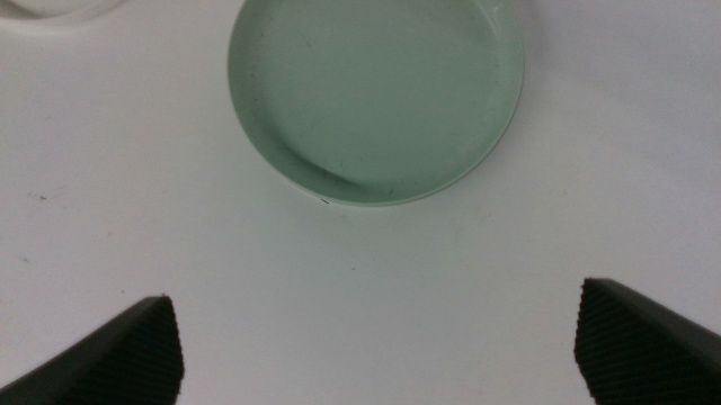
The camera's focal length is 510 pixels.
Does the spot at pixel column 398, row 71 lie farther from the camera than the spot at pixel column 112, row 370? Yep
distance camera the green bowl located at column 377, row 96 Approx. 327 millimetres
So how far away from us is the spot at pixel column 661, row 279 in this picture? Approx. 296 millimetres
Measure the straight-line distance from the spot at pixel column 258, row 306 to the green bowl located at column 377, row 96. Approx. 152 millimetres
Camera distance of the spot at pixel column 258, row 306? Approx. 307 millimetres
